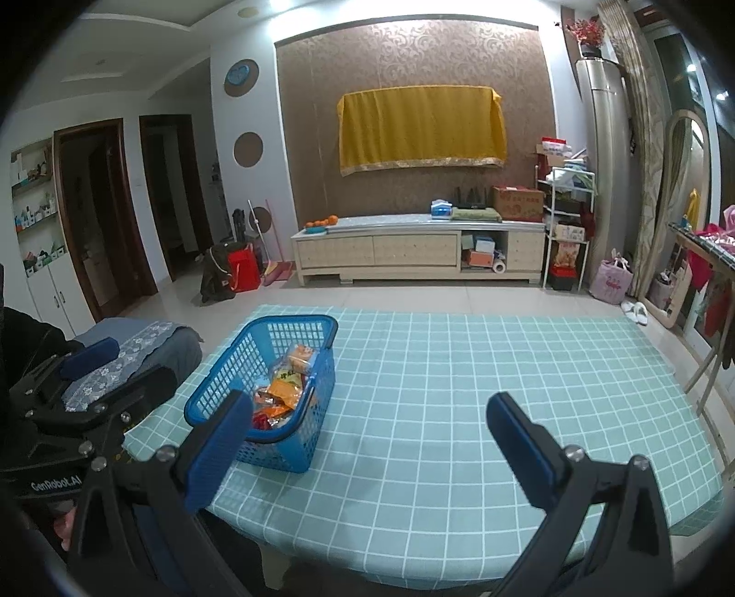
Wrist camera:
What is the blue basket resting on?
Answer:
The checked tablecloth
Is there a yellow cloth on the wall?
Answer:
Yes, there is.
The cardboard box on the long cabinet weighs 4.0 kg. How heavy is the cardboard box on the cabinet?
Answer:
4.0 kg
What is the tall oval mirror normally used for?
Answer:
It is used for looking at one's reflection.
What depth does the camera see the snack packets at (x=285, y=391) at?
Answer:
396 mm
